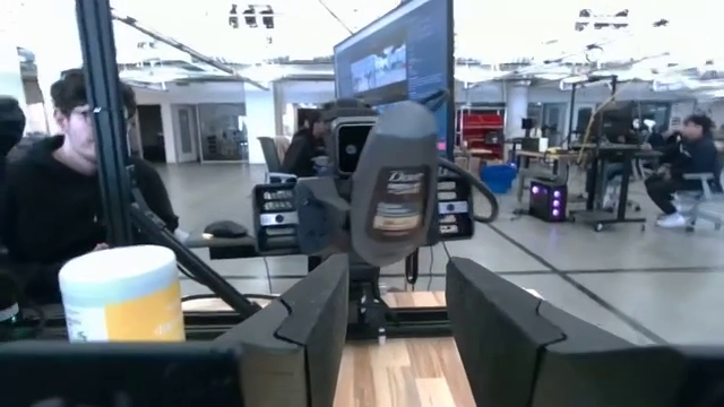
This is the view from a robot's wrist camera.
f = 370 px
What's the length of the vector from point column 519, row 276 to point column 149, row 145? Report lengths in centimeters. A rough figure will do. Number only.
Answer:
509
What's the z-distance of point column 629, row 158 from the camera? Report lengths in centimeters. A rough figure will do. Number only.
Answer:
417
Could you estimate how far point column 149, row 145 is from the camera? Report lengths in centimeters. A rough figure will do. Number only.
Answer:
525
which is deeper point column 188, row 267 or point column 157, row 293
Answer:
point column 188, row 267
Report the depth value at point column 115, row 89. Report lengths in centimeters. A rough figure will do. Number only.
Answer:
54
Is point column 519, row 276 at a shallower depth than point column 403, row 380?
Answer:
No.
